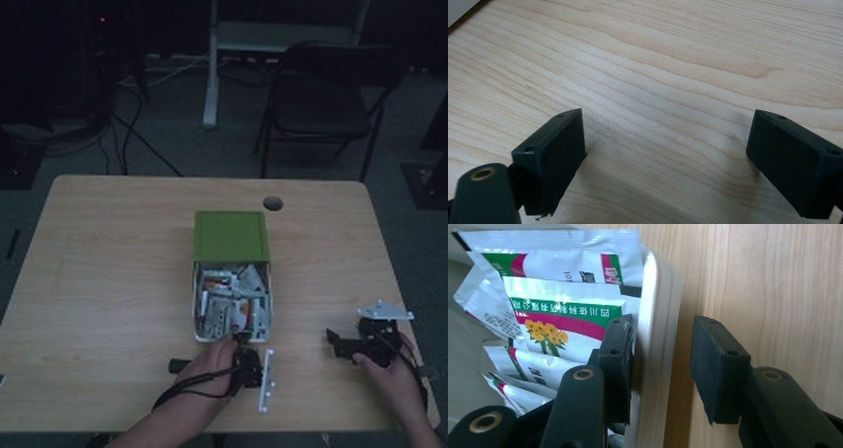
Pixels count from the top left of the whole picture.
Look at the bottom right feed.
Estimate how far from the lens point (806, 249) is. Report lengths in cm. The camera is 10.3 cm from point (806, 249).
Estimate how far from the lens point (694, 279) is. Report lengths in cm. The camera is 14.4 cm from point (694, 279).
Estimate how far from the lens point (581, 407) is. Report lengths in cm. The camera is 5.9 cm from point (581, 407).
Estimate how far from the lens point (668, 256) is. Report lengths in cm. The camera is 16.0 cm from point (668, 256).
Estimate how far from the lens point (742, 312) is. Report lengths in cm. The camera is 12.2 cm from point (742, 312).
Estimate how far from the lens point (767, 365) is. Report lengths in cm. The camera is 11.2 cm from point (767, 365).
